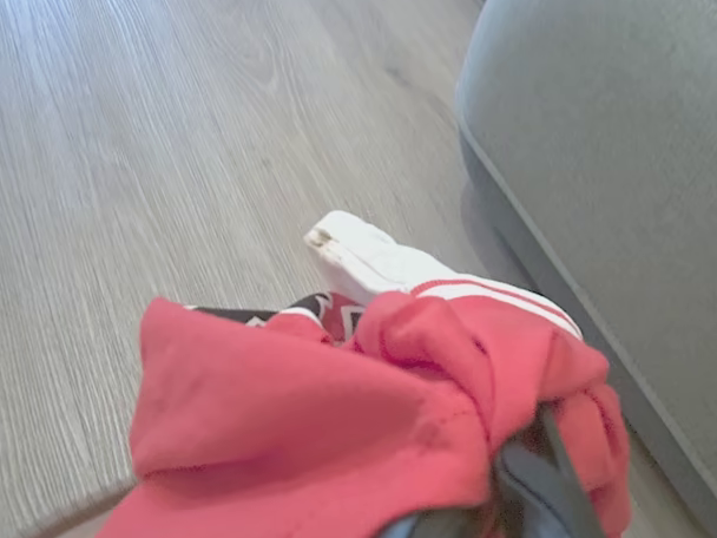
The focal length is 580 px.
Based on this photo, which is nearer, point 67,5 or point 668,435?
point 668,435

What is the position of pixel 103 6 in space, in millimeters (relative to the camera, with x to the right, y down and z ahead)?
(-280, -294, 750)

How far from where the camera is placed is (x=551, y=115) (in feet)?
1.425

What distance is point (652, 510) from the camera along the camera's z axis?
464 mm

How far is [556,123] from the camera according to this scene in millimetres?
431

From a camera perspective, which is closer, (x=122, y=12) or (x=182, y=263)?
(x=182, y=263)

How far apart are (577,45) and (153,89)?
18.07 inches

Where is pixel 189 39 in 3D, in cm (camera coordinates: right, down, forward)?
(-18.7, -26.1, 74.3)

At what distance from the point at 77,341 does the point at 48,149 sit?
20.9 centimetres

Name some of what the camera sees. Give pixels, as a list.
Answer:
- clothing [285,460]

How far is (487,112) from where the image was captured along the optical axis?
0.505 meters

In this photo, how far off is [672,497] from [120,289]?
51.7cm

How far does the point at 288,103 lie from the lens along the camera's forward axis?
0.706 m

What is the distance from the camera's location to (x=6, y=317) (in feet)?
1.665

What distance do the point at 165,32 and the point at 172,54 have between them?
4.1 cm

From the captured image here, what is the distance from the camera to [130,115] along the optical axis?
0.655 meters

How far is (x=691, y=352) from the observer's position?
0.354 meters

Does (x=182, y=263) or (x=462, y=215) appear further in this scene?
(x=462, y=215)
